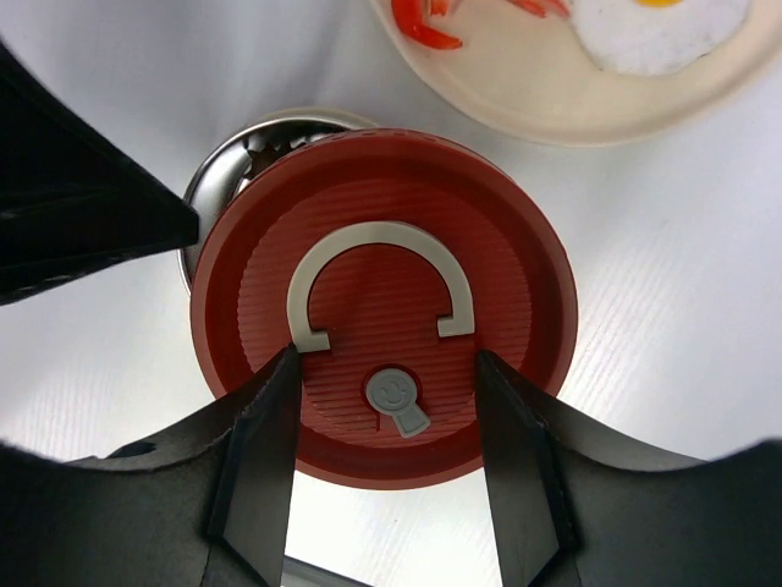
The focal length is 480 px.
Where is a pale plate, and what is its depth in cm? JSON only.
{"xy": [522, 76], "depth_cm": 21.1}
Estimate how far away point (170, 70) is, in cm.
22.5
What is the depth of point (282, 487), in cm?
11.4
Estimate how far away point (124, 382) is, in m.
0.281
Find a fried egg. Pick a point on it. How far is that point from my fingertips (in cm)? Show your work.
Where the fingertips would meet: at (390, 361), depth ≈ 14.9 cm
Fried egg: at (637, 37), depth ≈ 19.8 cm
Ahead = object depth - fingertip depth = 19.8 - 14.9 = 4.9 cm
Right of the fingertips ≈ 10.3 cm
Down from the fingertips ≈ -12.9 cm
Straight-line distance = √(ahead² + right² + down²) = √(4.9² + 10.3² + (-12.9)²) = 17.2 cm
